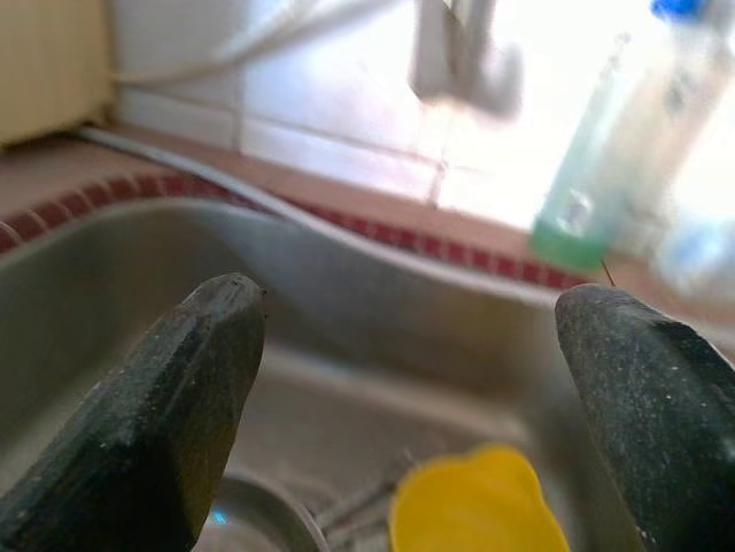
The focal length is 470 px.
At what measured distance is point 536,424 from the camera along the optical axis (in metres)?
0.365

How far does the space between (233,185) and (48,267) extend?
13.9 centimetres

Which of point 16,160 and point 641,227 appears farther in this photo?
point 641,227

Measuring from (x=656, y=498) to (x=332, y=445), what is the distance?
318mm

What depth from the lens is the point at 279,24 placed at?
14.74 inches

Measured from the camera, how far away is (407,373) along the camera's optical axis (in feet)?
1.295

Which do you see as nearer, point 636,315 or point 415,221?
point 636,315

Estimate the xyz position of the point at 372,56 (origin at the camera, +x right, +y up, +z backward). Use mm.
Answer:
(5, 177, -376)

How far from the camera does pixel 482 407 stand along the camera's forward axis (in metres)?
0.384

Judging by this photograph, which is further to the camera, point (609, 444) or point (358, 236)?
point (358, 236)

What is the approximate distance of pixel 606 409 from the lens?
0.080 metres

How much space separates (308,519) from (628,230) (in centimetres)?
34.7

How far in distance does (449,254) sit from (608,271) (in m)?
0.136

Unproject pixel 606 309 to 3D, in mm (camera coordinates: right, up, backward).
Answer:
(45, -7, -84)

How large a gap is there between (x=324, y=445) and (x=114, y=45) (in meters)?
0.395

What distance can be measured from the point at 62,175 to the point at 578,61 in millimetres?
399

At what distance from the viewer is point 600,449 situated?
0.083 meters

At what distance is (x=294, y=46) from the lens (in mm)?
383

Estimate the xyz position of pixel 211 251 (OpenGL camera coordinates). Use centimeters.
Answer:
(-12.7, 1.6, -37.2)

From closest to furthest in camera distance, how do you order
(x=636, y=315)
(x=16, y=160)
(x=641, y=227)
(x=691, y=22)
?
(x=636, y=315) < (x=691, y=22) < (x=16, y=160) < (x=641, y=227)

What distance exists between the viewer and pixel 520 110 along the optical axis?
1.228 ft

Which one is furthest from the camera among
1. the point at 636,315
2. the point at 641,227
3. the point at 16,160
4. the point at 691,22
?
the point at 641,227

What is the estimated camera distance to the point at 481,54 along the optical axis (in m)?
0.361
